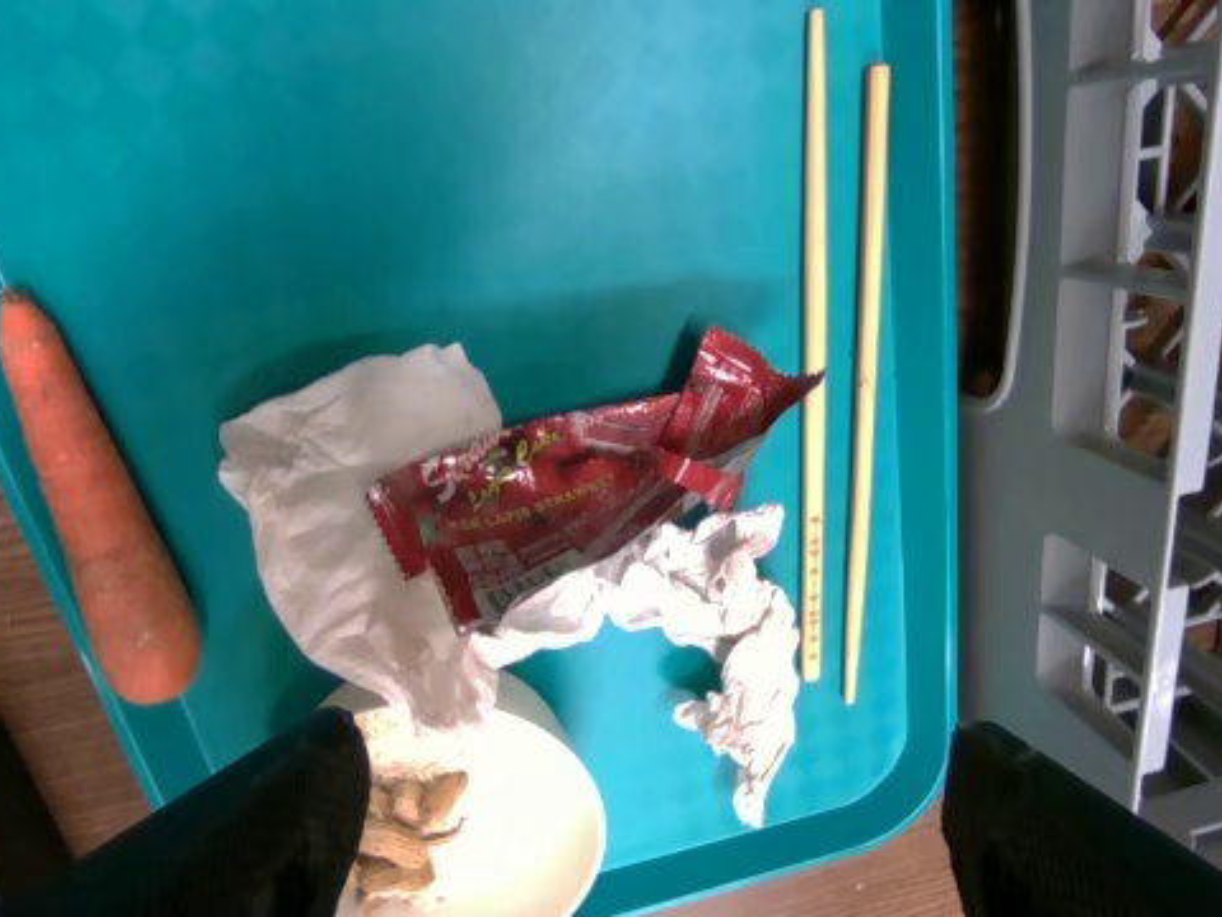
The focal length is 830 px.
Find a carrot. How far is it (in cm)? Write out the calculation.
Pixel: (128, 584)
Edges: (35, 304), (166, 698)
Apparent span = √((166 − 35)² + (698 − 304)²) = 415 px
Actual span ≈ 12.3 cm
Depth = focal length × actual span / apparent span = 830 × 12.3 / 415 = 24.6 cm
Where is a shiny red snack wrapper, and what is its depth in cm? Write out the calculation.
Pixel: (512, 508)
Edges: (401, 566), (818, 381)
Apparent span = √((818 − 401)² + (566 − 381)²) = 456 px
Actual span ≈ 13.4 cm
Depth = focal length × actual span / apparent span = 830 × 13.4 / 456 = 24.4 cm
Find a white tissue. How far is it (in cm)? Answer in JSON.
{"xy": [398, 406], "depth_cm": 25.4}
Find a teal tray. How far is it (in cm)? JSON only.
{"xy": [291, 187], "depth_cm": 24.0}
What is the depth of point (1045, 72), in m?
0.229
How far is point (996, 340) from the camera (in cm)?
29.7
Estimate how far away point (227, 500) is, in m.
0.266
